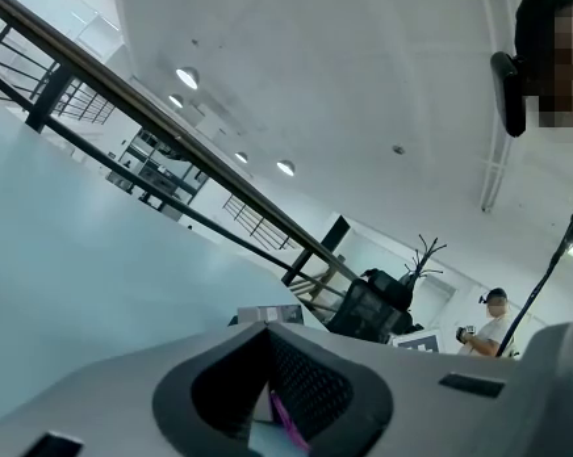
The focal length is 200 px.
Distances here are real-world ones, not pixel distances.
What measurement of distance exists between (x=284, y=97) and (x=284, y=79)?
43.6cm

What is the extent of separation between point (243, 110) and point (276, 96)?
129.9 centimetres

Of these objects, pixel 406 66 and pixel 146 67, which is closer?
pixel 406 66

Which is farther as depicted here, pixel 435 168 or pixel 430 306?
pixel 430 306

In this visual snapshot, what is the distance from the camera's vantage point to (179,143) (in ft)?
1.916

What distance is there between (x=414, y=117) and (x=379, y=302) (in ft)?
9.221

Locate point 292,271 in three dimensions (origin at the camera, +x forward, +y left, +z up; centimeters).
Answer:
(124.7, -3.9, -27.1)

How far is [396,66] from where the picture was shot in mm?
1987

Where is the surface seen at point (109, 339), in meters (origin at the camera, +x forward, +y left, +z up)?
(0.145, 0.178, -0.119)

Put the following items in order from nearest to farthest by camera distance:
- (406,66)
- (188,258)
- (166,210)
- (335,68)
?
(188,258), (406,66), (335,68), (166,210)

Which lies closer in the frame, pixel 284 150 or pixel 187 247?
pixel 187 247

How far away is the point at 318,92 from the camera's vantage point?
3.071 m

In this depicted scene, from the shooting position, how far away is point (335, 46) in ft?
7.044

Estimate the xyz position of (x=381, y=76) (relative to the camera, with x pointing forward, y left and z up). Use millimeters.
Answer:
(2246, -1397, 2125)

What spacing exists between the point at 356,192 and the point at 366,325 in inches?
156.31

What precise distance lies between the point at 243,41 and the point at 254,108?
1.722m

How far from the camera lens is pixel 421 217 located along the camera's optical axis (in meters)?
4.063

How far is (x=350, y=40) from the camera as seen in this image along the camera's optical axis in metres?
1.962

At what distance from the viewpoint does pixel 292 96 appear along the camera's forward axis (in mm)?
3429

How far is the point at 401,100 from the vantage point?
7.898ft

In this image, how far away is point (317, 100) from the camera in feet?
10.661

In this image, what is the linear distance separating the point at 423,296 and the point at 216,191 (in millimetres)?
7405

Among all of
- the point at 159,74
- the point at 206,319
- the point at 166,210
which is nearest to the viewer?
the point at 206,319
